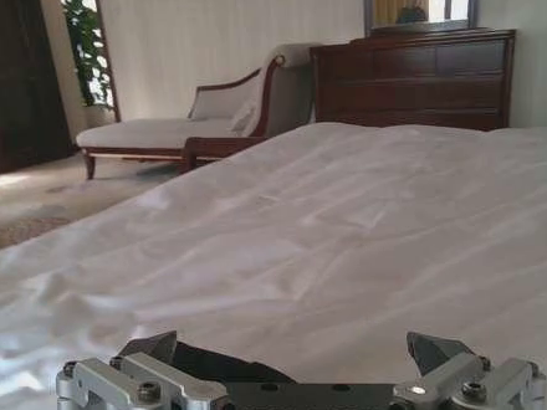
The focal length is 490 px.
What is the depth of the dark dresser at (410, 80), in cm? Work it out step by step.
Physical size ~ 111.7 cm
Edges: (315, 80), (510, 80)
Apparent size = 510 - 315 = 195 px
Depth = focal length * physical size / apparent size = 490 * 111.7 / 195 = 280.7 cm
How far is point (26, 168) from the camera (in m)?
4.480
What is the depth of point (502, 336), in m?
0.440
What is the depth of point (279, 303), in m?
0.526
